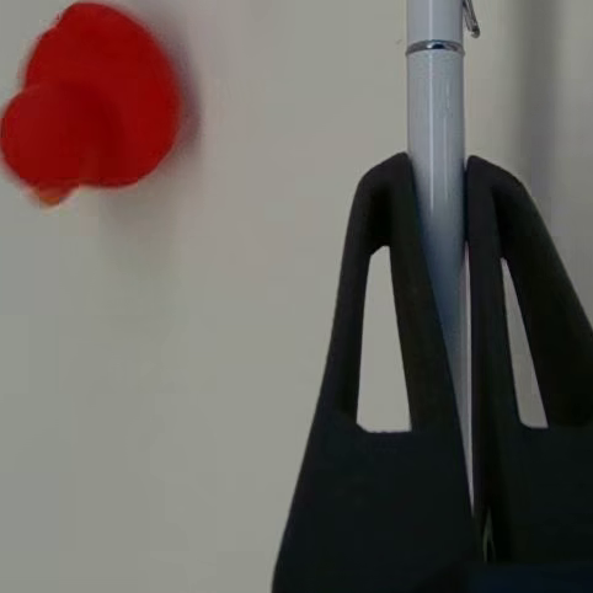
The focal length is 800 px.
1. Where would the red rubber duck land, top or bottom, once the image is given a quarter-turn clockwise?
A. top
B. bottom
A. top
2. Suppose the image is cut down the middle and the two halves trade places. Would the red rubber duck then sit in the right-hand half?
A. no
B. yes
B. yes
